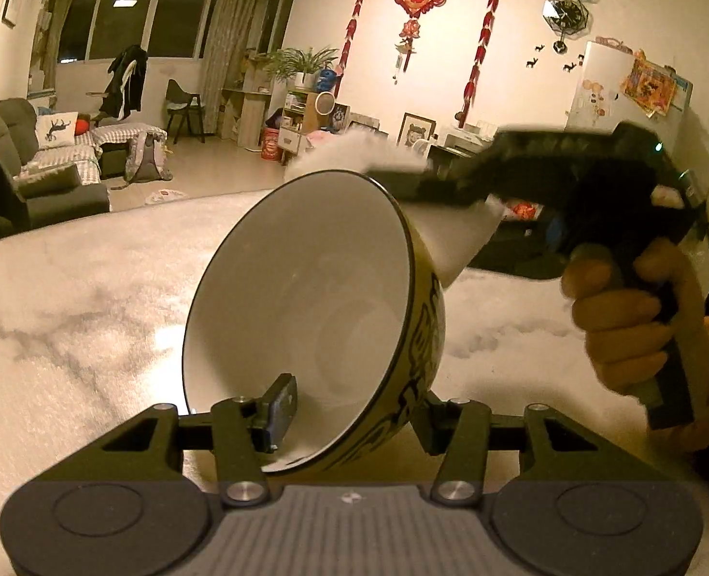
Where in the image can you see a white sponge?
[456,242]

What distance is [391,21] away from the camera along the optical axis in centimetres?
264.0

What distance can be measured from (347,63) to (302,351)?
3.819 metres

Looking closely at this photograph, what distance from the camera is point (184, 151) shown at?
12.193 ft

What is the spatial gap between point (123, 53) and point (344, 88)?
2570 millimetres

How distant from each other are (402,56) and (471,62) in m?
0.716

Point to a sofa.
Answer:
(46, 179)

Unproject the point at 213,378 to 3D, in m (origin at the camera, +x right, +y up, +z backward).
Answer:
(-0.058, -0.037, -0.135)

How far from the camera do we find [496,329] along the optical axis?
0.292 metres

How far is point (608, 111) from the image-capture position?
1.241 meters

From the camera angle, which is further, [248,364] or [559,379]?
[559,379]

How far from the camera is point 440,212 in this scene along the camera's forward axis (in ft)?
0.479

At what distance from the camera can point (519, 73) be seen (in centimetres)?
201.9

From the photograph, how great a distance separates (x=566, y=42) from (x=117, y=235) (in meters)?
2.721

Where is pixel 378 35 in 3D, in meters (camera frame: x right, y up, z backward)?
(0.231, 2.414, -2.792)

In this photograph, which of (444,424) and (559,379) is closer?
(444,424)

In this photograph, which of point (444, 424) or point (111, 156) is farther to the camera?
point (111, 156)

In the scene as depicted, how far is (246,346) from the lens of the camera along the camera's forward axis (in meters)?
0.147

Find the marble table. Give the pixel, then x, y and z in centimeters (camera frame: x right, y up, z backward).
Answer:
[70,330], at (-17.0, -2.4, -16.3)

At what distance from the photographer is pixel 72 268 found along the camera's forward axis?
210mm

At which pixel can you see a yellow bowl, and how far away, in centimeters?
(311,305), 15.2 centimeters
